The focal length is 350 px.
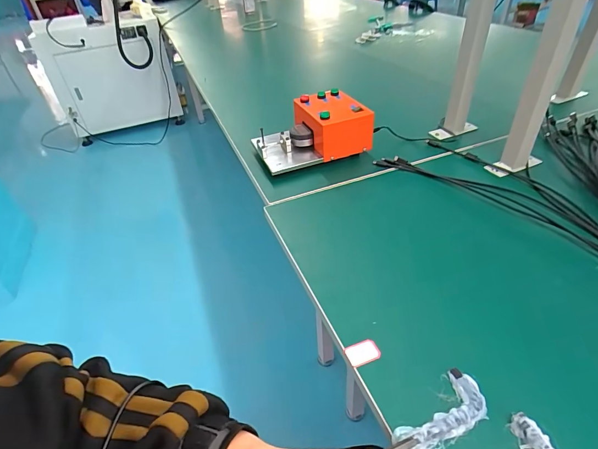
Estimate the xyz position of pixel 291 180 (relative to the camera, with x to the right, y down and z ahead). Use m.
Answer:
(-0.015, -0.083, 0.664)

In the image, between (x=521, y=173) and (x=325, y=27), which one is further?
(x=325, y=27)

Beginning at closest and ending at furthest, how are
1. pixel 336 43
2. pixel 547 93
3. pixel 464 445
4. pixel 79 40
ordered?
pixel 464 445, pixel 547 93, pixel 336 43, pixel 79 40

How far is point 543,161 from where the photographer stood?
658mm

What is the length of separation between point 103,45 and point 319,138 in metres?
2.197

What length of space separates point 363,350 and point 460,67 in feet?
1.931

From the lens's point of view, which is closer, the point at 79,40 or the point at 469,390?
the point at 469,390

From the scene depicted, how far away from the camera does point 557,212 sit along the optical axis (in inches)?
21.18

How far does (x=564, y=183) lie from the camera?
61.7 cm

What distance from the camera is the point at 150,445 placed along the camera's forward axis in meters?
0.256

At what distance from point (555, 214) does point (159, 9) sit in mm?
2632

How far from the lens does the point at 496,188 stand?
59.7cm

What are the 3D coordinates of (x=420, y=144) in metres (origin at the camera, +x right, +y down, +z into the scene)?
(0.249, -0.166, 0.742)

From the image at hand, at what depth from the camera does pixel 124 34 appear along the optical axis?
2280 mm

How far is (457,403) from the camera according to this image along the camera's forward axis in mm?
343

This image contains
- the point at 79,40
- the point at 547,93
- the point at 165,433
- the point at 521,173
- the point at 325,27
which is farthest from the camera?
the point at 79,40

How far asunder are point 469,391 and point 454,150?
1.673ft

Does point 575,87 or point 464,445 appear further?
point 575,87

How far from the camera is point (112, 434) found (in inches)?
10.66

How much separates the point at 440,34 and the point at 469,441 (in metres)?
1.475

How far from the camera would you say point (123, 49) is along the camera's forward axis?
7.185 ft

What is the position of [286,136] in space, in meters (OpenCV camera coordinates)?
(-0.026, -0.175, 0.706)

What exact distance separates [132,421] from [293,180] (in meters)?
0.470
